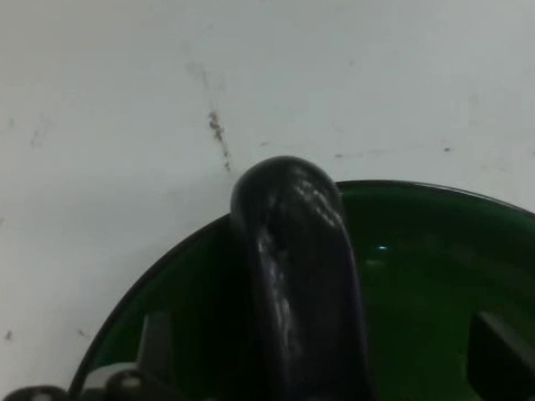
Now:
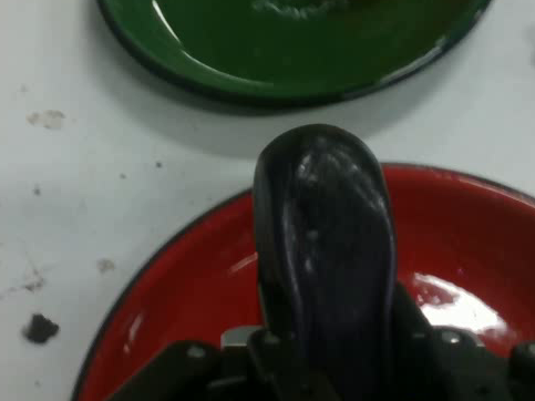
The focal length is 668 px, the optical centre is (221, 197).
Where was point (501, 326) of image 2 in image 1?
out of view
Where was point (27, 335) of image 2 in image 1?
out of view
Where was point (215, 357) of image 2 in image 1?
on the gripper
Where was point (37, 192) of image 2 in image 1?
out of view
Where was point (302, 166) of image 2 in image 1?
moved
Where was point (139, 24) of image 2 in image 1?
out of view
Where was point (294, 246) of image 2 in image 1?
moved
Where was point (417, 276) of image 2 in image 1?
out of view
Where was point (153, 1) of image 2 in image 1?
out of view
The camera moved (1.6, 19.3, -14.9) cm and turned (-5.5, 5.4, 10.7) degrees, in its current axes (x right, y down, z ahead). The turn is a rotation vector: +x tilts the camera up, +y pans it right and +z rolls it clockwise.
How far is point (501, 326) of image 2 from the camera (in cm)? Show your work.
Same point in image 1: out of view, so can't triangulate
Estimated depth ≈ 28.8 cm
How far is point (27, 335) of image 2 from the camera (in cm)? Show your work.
Same point in image 1: out of view, so can't triangulate
Estimated depth ≈ 31.1 cm
